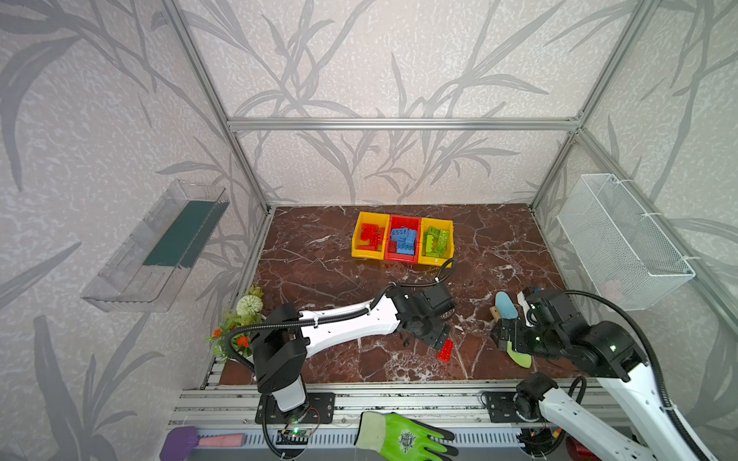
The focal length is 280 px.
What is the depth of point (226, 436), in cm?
69.5
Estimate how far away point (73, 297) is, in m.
0.516
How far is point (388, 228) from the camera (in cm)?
106.5
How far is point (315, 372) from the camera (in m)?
0.812
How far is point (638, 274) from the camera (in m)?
0.622
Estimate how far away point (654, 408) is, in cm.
40.6
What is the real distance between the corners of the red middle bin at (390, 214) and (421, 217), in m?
0.118
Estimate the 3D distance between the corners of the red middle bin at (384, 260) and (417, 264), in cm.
11.8
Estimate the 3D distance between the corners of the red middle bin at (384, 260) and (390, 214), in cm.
18.4
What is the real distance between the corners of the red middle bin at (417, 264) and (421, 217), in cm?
18.2
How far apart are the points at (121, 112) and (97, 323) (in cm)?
43.9
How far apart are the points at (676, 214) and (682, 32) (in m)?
0.419
